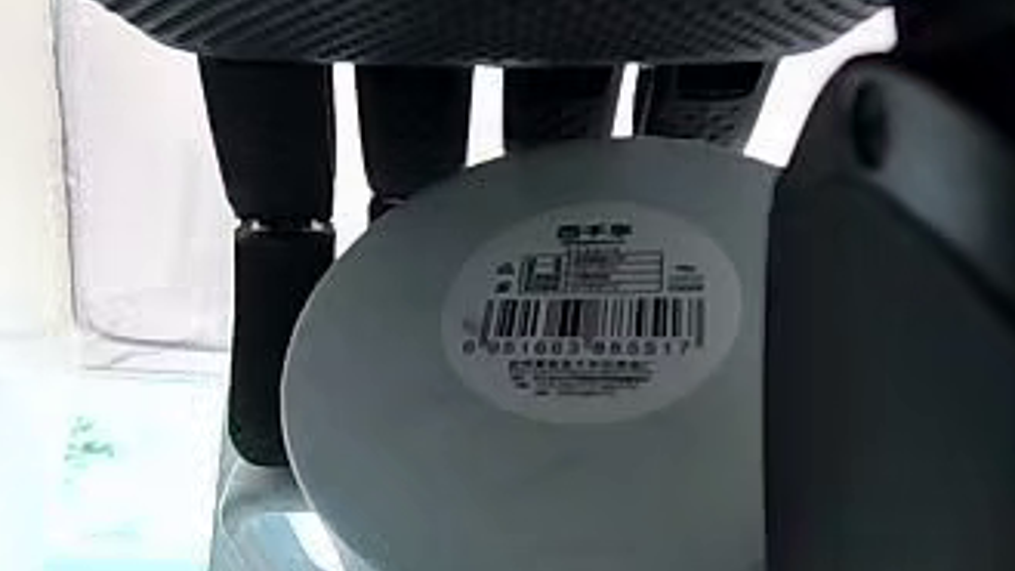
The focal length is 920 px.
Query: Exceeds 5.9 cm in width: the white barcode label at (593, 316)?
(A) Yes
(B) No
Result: (B) No
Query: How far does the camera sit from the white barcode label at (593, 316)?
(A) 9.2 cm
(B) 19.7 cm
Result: (A) 9.2 cm
